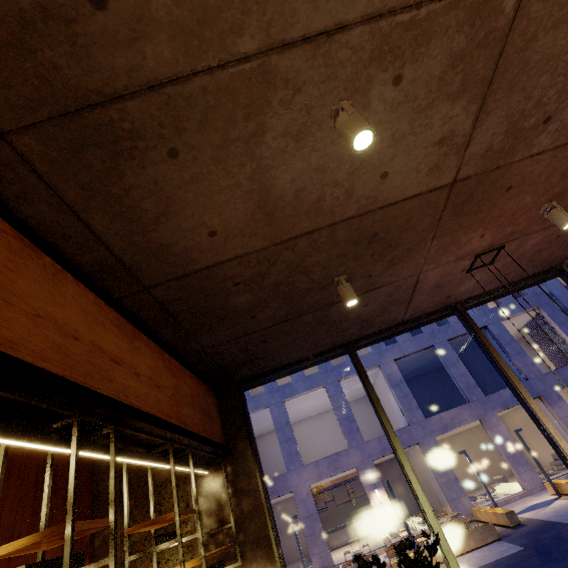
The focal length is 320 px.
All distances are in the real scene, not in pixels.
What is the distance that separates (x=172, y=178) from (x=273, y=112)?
776 mm

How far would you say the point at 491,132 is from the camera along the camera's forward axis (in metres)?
2.66

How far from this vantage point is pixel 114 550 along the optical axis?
199cm

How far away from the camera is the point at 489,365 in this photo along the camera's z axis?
23831 mm

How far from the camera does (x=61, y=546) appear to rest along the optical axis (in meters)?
3.96

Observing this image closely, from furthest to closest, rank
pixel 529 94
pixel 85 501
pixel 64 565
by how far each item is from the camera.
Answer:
pixel 85 501
pixel 529 94
pixel 64 565

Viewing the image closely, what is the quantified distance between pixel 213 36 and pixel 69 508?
2616 millimetres

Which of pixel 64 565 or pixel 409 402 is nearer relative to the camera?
pixel 64 565

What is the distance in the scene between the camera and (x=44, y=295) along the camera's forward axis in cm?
205

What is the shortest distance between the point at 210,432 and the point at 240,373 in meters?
0.98

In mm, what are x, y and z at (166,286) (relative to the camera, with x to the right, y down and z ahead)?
(-1070, 14, 2915)

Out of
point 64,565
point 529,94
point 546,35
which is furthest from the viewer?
point 529,94

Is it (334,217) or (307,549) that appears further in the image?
(307,549)

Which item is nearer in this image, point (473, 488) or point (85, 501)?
point (85, 501)

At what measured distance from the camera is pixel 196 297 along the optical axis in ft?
10.4

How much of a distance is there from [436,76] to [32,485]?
577cm

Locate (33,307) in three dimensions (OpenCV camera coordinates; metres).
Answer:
(-1.51, 0.14, 1.92)

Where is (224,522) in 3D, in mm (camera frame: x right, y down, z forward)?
(-793, 3186, 4344)

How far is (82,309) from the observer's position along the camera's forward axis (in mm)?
2409

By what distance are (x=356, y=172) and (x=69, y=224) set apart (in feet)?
6.94

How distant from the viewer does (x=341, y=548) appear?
2158 cm

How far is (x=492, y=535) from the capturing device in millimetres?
12169

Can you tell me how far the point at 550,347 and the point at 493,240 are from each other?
91.2 ft
